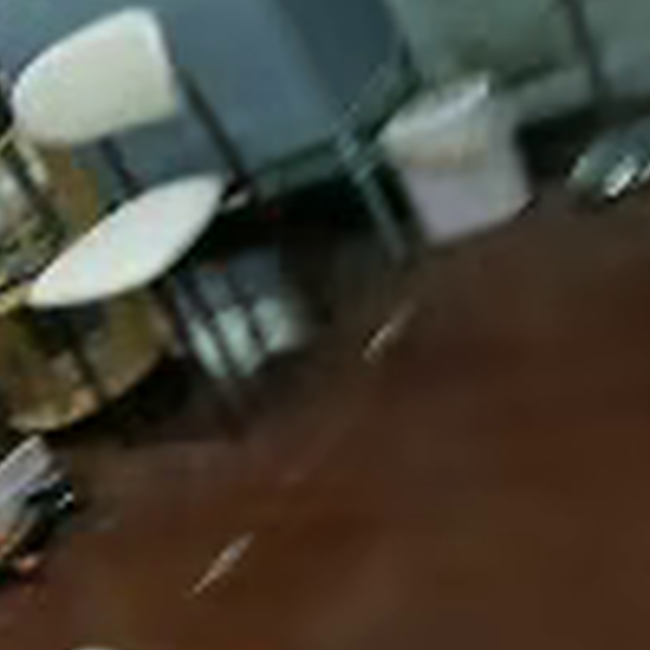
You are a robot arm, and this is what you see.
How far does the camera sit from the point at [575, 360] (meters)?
about 2.47 m

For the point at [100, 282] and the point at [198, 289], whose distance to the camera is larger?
the point at [198, 289]

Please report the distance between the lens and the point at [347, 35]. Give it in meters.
about 3.20 m

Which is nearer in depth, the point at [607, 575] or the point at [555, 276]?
the point at [607, 575]

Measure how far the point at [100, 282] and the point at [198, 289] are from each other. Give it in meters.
about 0.54 m

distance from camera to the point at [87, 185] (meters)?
about 3.16 m

